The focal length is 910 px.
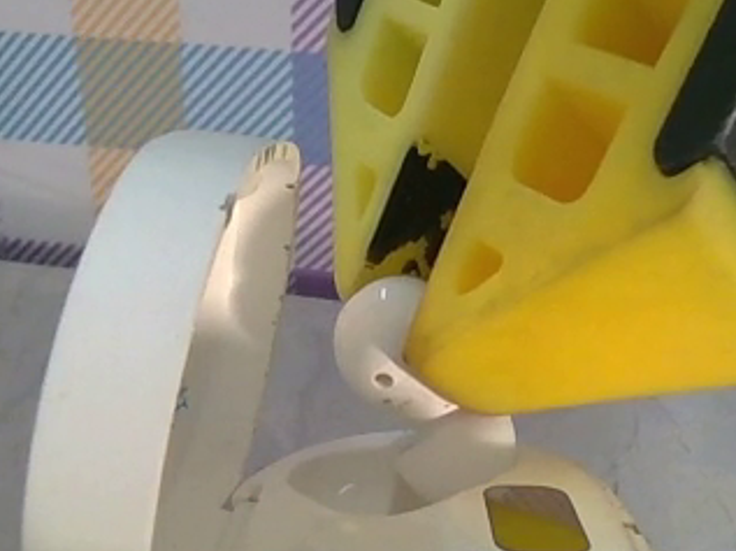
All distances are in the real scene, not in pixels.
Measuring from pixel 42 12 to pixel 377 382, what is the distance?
711 mm

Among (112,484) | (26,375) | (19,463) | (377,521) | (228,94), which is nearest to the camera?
(112,484)

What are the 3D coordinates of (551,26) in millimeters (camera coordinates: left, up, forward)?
(-17, 23, 83)

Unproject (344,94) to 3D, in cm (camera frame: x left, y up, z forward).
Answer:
(0.3, 2.2, 11.0)

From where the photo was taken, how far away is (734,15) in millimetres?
67

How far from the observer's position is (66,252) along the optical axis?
80.3 centimetres

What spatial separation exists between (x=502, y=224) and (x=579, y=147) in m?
0.010

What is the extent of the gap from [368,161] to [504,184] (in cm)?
2.3

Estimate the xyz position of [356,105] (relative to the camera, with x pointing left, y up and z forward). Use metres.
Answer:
(0.001, 0.020, 0.108)

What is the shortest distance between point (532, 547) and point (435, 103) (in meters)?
0.047

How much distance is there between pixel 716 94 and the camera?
66 mm

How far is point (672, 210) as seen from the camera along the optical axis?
6.8 centimetres

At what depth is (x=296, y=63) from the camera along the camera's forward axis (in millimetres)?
696

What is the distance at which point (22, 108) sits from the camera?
76.0 cm

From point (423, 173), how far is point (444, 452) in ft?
0.099

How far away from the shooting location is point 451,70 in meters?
0.097

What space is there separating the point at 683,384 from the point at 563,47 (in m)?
0.034

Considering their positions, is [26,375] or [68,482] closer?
[68,482]

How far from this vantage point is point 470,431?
9.4cm

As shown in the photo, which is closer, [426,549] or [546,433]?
[426,549]

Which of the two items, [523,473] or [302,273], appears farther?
[302,273]

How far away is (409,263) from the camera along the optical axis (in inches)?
4.04

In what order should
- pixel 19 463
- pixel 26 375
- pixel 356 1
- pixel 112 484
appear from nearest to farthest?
pixel 112 484 < pixel 356 1 < pixel 19 463 < pixel 26 375
